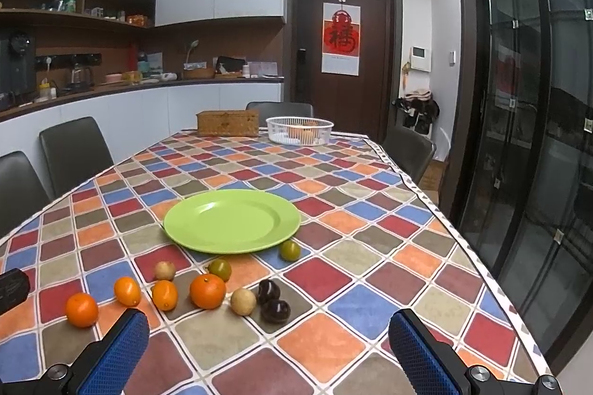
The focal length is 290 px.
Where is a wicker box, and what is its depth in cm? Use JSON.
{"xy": [211, 122], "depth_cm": 113.0}
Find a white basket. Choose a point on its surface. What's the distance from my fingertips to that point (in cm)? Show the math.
Where the fingertips would meet: at (271, 303), depth ≈ 12.9 cm
White basket: at (284, 130), depth ≈ 99.2 cm
Forward = object depth - fingertip depth = 99.2 - 12.9 = 86.3 cm
Right of the fingertips ≈ 5.2 cm
Down from the fingertips ≈ -36.0 cm
Straight-line distance = √(forward² + right² + down²) = √(86.3² + 5.2² + (-36.0)²) = 93.7 cm
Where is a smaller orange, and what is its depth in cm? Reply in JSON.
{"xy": [163, 291], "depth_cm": 29.4}
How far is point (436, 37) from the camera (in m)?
1.750
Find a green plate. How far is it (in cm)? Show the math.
Location: (218, 220)
Edges: (163, 224), (300, 218)
Span in the image = √((300 - 163)² + (224 - 218)²) = 137 px
True span ≈ 21.7 cm
Distance from the camera = focal length · true span / span in the image = 290 · 21.7 / 137 = 45.9 cm
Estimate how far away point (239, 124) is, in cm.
112.9
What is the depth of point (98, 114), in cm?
128.4
